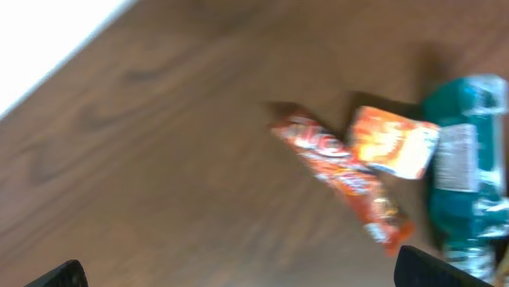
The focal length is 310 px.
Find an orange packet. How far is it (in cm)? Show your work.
Location: (393, 142)
Edges: (385, 170), (399, 116)
Apparent size = sqrt((399 - 385)**2 + (170 - 116)**2) = 56 px
Physical size ~ 5.3 cm
Depth = focal length * physical size / apparent size = 310 * 5.3 / 56 = 29.3 cm
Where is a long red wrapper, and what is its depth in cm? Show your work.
Location: (338, 175)
Edges: (288, 115), (403, 238)
Apparent size = sqrt((403 - 288)**2 + (238 - 115)**2) = 168 px
Physical size ~ 16.4 cm
Depth = focal length * physical size / apparent size = 310 * 16.4 / 168 = 30.3 cm
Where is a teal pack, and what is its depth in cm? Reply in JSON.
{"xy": [466, 161], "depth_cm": 25.7}
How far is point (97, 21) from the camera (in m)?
0.355
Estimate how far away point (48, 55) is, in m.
0.356
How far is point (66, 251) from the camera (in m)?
0.368
